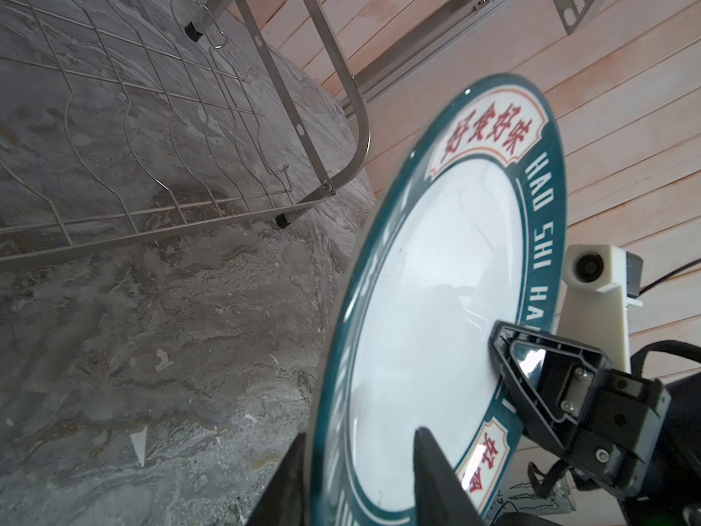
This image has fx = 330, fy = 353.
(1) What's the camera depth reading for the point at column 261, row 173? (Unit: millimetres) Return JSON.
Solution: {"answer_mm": 407}
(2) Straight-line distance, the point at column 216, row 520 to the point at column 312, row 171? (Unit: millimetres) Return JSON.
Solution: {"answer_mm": 415}
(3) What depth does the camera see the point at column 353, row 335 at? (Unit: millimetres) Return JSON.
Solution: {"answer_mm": 69}
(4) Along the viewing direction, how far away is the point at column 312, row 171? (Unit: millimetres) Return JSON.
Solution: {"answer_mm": 516}
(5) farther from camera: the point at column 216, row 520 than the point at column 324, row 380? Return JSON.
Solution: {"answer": true}
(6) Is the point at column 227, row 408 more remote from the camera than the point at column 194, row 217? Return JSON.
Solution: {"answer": false}
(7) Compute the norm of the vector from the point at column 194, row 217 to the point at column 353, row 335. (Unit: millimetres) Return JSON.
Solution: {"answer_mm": 277}
